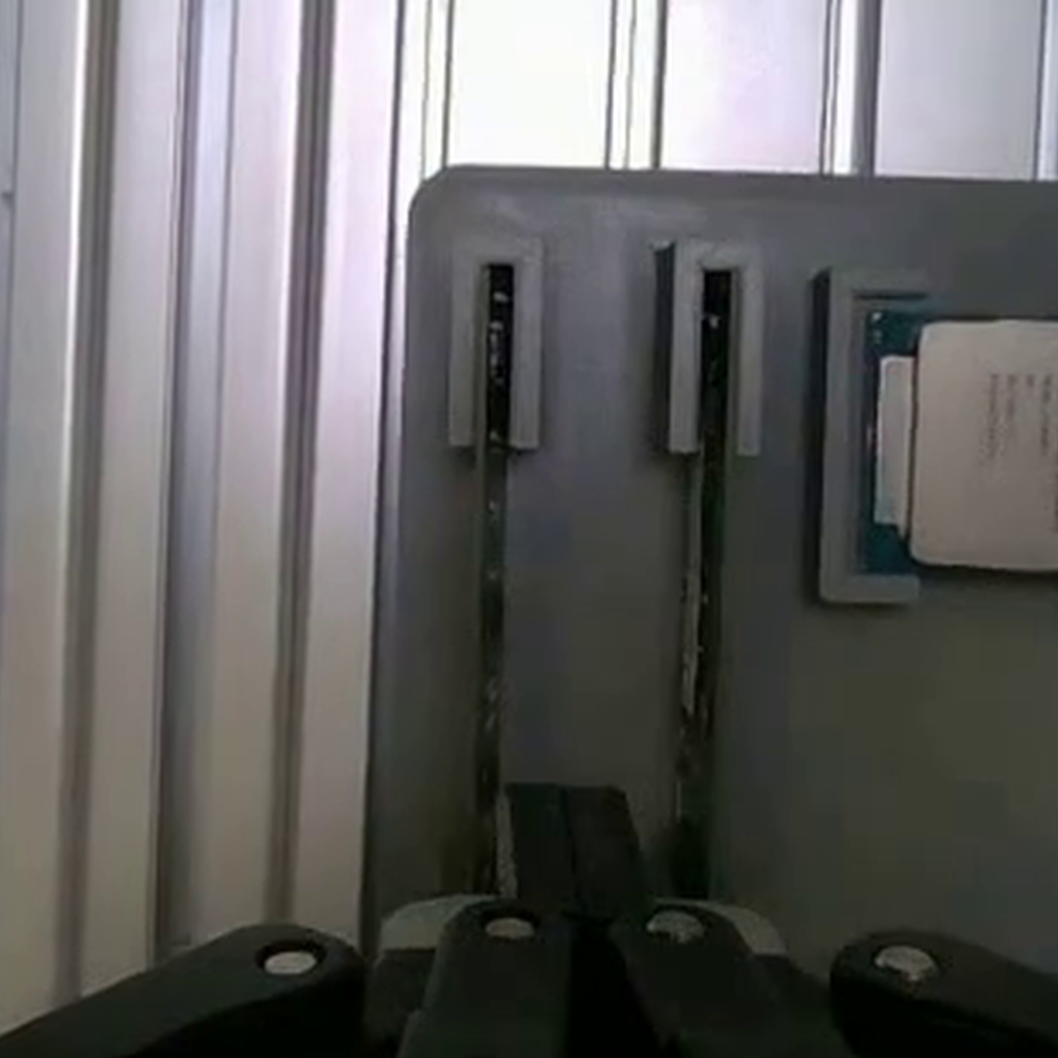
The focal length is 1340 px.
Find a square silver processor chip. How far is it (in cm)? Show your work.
Location: (1025, 403)
Endpoints: (1020, 321), (1020, 569)
Size in the image = 569 - 321 = 248 px
Physical size: about 4.2 cm
Depth = focal length * physical size / size in the image = 1340 * 4.2 / 248 = 22.7 cm
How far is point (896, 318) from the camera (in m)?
0.231
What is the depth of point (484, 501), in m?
0.240
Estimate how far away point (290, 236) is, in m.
0.252
